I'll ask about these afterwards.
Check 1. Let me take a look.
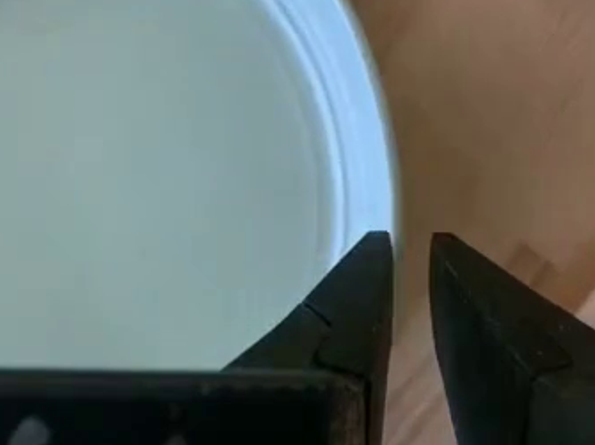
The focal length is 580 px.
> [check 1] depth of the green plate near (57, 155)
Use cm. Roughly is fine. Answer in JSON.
{"answer_cm": 16}
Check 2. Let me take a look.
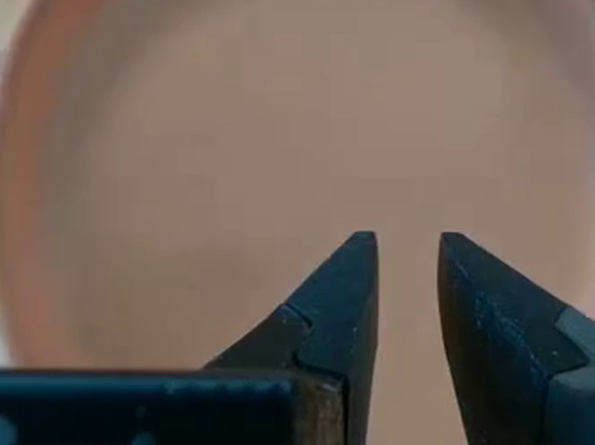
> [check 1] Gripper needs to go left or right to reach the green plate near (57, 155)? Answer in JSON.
{"answer": "left"}
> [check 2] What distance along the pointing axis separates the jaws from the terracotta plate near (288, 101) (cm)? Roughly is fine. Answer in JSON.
{"answer_cm": 6}
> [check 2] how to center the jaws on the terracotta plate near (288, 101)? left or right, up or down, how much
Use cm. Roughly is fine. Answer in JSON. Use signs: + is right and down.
{"right_cm": -3, "down_cm": -2}
